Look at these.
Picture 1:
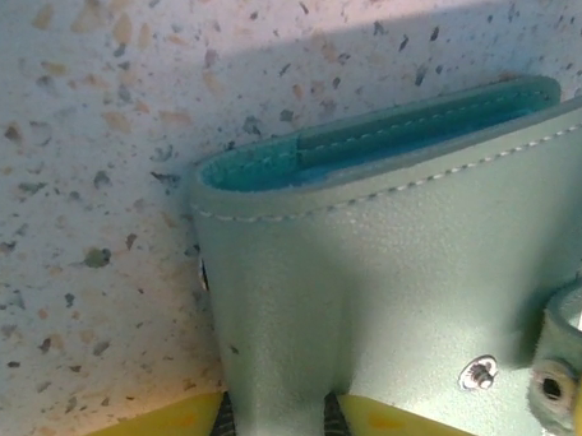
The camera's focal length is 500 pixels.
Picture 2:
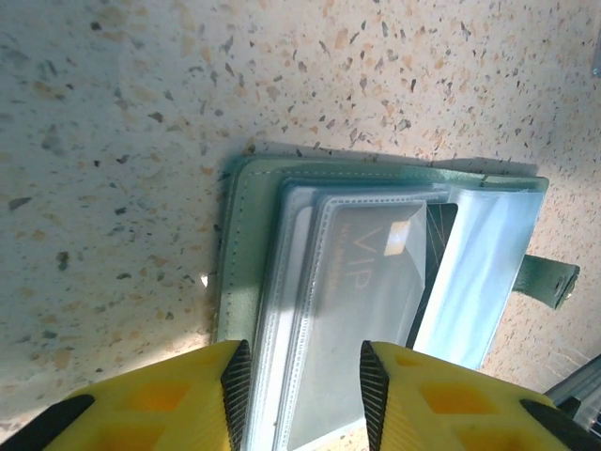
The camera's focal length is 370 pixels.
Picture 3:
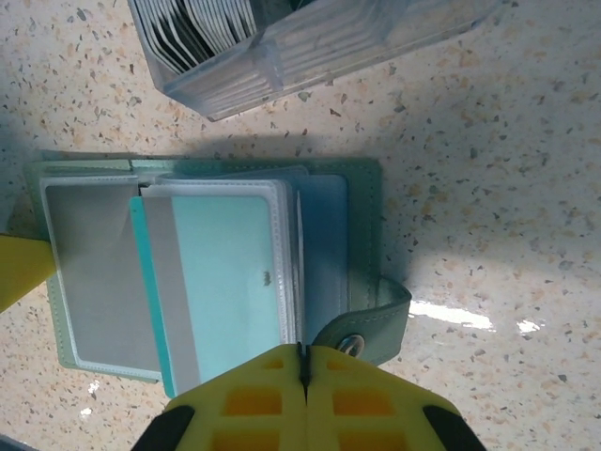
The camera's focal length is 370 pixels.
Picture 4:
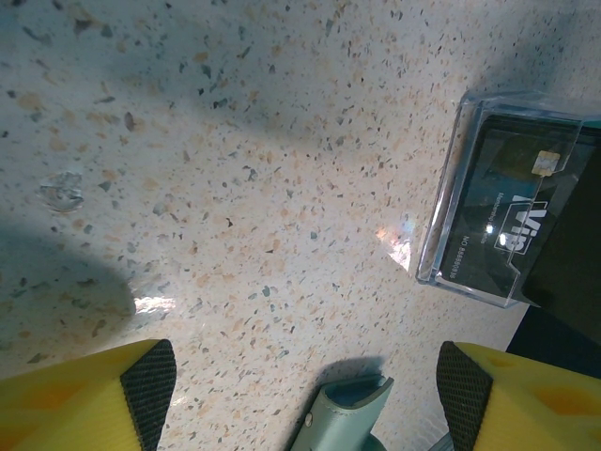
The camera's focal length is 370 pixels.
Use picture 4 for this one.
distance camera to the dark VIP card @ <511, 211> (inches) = 7
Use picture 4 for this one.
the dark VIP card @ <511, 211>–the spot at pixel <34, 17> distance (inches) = 8
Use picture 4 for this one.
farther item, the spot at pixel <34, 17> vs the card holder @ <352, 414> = card holder @ <352, 414>
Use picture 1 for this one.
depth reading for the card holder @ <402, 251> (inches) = 3
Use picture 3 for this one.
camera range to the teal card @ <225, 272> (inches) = 5
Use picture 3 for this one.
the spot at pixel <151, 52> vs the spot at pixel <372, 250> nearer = spot at pixel <151, 52>
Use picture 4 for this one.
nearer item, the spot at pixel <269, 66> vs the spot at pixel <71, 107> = spot at pixel <71, 107>
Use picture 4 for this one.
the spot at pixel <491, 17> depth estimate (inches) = 6
